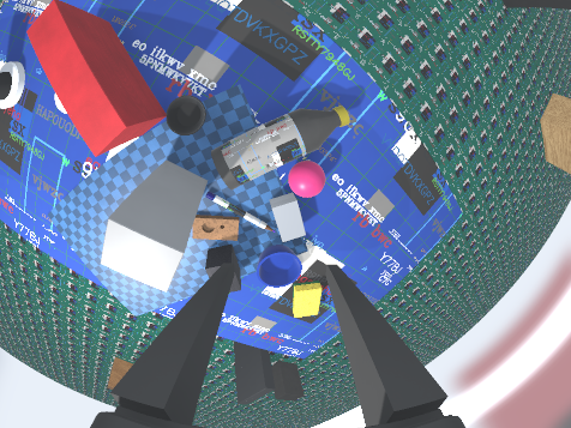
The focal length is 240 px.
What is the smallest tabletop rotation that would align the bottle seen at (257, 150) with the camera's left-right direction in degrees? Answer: 23°
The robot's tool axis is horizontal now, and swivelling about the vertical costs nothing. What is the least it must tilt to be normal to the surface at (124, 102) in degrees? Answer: 0°
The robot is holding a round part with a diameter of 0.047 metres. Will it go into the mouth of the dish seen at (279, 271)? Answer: yes
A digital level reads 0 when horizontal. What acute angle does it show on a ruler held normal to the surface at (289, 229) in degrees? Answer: 90°
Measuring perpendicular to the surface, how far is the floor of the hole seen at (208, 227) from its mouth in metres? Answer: 0.008 metres
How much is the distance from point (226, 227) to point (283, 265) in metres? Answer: 0.141 metres
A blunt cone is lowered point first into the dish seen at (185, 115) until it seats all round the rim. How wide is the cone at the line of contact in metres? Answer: 0.054 metres
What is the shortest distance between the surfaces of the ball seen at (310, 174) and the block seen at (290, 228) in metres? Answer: 0.008 metres
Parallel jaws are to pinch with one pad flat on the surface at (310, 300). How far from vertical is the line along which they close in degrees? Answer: 0°
